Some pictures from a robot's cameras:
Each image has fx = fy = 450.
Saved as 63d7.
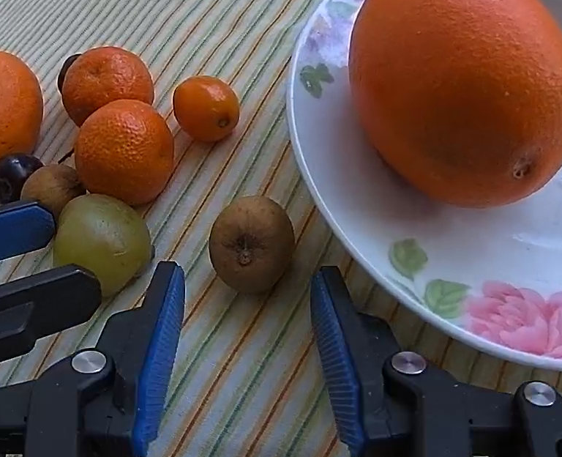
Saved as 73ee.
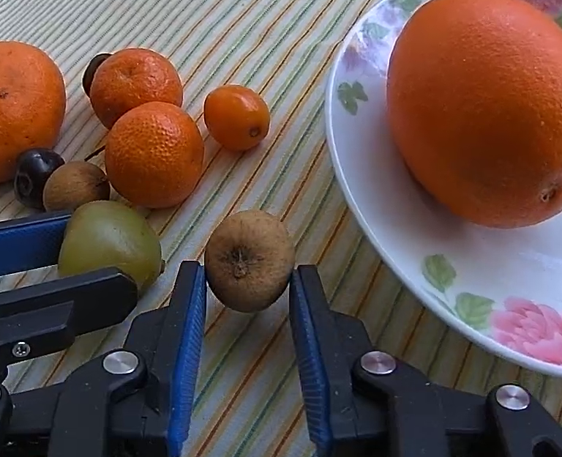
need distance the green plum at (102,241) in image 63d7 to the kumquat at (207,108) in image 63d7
6.2 cm
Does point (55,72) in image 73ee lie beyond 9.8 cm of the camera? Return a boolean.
true
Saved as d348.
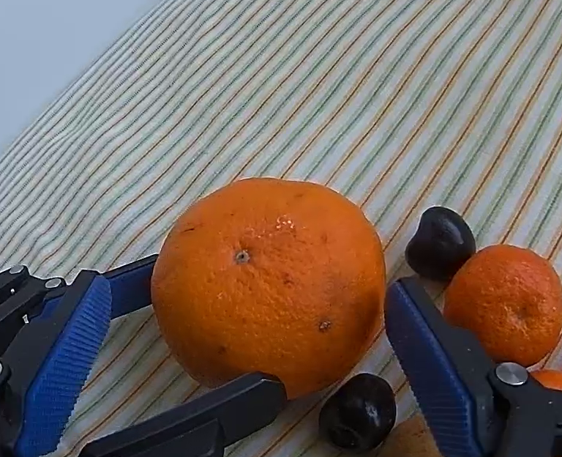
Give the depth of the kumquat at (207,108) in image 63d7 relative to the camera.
15.8 cm
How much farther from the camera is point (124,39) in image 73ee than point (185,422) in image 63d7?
10.7 cm
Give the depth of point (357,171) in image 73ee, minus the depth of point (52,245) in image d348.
-8.7 cm
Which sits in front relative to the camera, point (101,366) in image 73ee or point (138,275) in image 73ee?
point (101,366) in image 73ee
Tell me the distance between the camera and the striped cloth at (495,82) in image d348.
17.1 cm
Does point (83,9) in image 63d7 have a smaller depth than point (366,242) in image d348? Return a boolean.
false
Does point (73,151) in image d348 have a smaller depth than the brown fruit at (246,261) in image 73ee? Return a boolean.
false
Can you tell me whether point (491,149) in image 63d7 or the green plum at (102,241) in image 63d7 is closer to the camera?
point (491,149) in image 63d7
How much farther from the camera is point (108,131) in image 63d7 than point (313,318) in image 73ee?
4.1 cm
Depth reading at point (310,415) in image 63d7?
11.6 cm
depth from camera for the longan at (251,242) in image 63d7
12.5 cm
